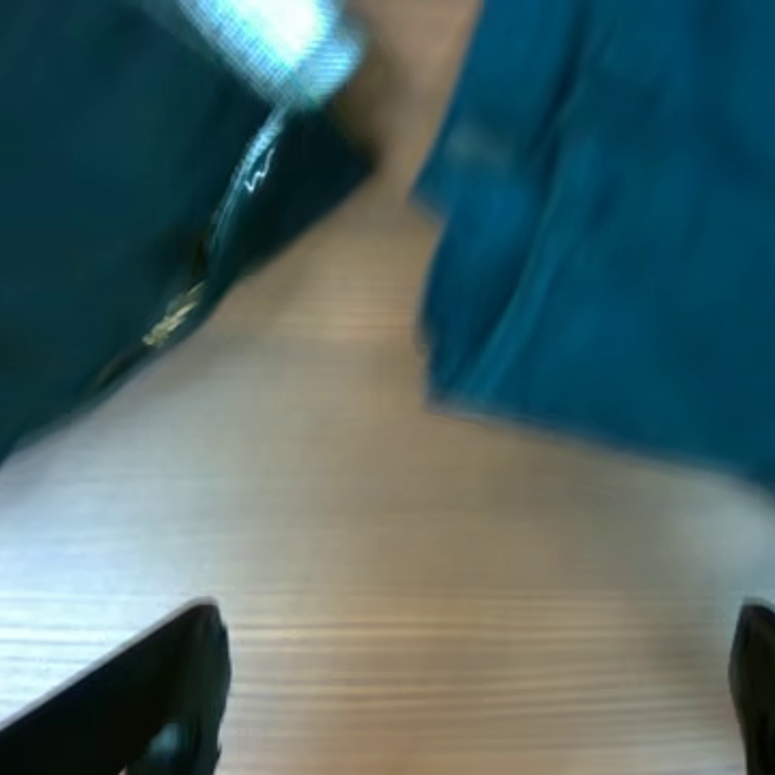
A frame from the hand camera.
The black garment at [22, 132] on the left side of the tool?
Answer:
yes
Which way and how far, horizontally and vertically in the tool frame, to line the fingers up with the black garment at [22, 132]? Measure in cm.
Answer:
Move 13.2 cm left and 5.1 cm up.
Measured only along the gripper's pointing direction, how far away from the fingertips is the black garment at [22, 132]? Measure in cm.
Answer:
Estimated 14.0 cm.
